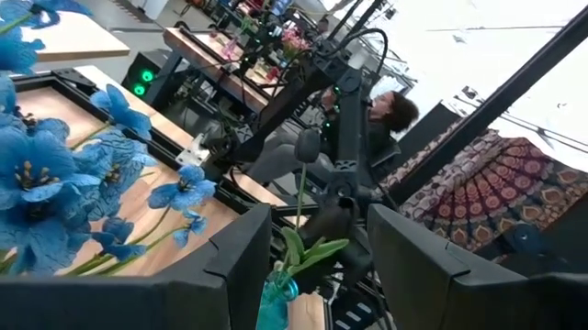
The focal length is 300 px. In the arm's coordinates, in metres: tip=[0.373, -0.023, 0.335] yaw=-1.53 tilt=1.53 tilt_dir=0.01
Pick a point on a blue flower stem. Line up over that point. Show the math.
Blue flower stem: pixel (29, 15)
Where the gripper would land: below the picture
Offset right in the picture ≈ -0.153 m
Offset up in the picture ≈ 0.063 m
Picture right, in the arm's axes = (cos(yaw), sin(yaw)) = (cos(-1.53), sin(-1.53)) = (0.041, -0.999)
Picture up, in the arm's axes = (-sin(yaw), cos(yaw)) = (0.999, 0.041)
Move = offset right · picture right + offset up · picture up = -0.153 · (0.041, -0.999) + 0.063 · (0.999, 0.041) = (0.057, 0.155) m
New position = tip + move = (0.373, -0.023) + (0.057, 0.155) = (0.430, 0.132) m
Distance to move = √(0.057² + 0.155²) = 0.165 m
Lined up already (within 0.02 m)? 0.165 ≥ 0.02, so no
